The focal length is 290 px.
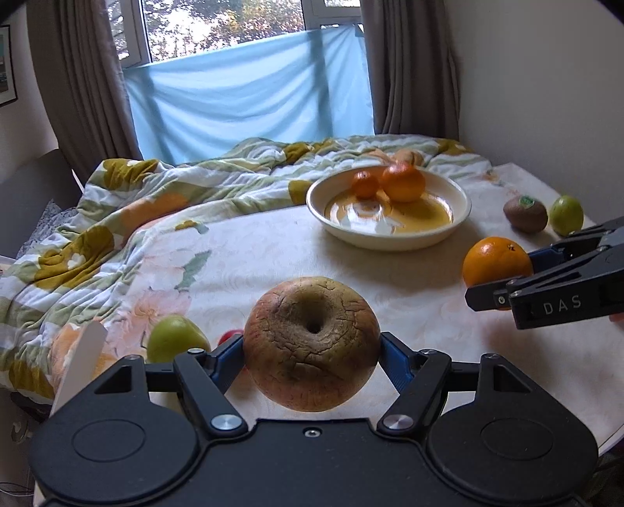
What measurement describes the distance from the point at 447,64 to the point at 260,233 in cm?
137.2

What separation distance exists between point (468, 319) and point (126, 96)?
1576 millimetres

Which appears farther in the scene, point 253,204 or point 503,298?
point 253,204

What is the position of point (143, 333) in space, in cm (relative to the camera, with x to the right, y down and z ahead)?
(-16.3, 5.9, 24.3)

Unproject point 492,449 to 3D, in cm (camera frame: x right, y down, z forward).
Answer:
(3.9, 3.8, 4.5)

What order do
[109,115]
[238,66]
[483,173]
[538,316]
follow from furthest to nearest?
[238,66], [109,115], [483,173], [538,316]

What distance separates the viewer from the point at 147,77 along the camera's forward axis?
3.546 ft

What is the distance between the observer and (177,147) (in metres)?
1.37

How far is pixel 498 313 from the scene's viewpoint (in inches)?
8.26

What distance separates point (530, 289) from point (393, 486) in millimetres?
127

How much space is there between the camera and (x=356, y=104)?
1.38m

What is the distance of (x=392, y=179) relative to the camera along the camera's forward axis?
337mm

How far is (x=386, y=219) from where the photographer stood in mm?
330

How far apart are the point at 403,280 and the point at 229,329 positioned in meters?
0.16

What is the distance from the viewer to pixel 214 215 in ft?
2.40

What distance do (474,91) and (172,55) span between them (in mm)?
1492

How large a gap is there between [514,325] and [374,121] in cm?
145.2

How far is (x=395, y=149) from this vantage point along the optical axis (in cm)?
107.5

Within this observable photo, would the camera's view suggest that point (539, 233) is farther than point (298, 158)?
No

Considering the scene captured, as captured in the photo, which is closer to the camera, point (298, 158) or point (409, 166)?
point (409, 166)

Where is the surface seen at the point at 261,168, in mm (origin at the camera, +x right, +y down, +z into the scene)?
(-188, -385, 1019)

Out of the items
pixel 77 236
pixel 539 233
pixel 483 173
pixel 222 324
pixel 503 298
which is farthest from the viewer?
pixel 77 236

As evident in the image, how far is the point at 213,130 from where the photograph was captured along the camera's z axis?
4.431ft
